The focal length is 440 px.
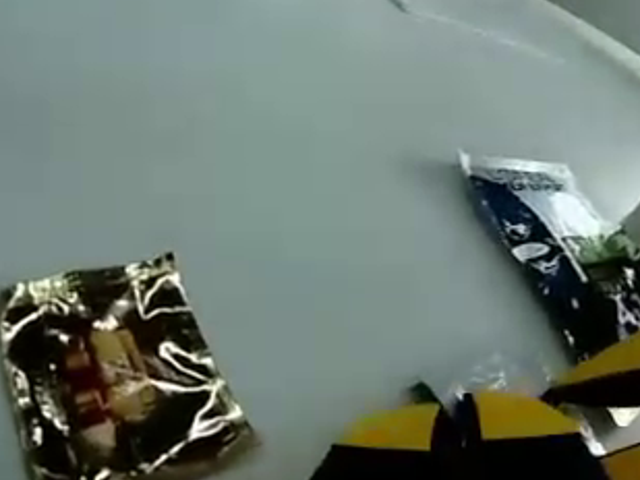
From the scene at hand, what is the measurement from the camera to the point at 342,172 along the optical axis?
188 millimetres

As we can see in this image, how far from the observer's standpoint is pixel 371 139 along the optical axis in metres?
0.21

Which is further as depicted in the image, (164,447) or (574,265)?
(574,265)

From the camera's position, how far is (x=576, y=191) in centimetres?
24.1

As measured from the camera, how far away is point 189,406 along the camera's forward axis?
0.11 metres

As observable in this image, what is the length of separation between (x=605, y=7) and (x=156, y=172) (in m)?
3.01

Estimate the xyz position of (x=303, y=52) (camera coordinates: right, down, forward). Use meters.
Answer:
(-0.015, -0.111, 0.249)

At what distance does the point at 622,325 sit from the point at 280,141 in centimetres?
18.0

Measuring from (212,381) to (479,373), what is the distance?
0.09 meters

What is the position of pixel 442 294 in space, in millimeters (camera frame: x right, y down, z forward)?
(45, 21, 159)

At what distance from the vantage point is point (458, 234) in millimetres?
184

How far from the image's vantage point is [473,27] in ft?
1.40

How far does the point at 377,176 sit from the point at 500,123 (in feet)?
0.45

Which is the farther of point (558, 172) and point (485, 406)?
point (558, 172)

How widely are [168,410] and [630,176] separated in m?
0.38

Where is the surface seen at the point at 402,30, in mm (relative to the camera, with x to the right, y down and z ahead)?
(63, -178, 336)

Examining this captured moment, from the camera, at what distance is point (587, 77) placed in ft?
1.62

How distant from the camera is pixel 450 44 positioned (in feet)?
1.16

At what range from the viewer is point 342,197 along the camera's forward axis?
0.584ft

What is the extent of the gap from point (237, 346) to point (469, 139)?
18.8cm

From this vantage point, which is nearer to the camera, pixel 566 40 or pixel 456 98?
pixel 456 98

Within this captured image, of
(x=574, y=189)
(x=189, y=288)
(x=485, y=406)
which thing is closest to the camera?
(x=485, y=406)

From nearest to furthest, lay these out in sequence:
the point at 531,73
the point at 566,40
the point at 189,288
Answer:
the point at 189,288, the point at 531,73, the point at 566,40
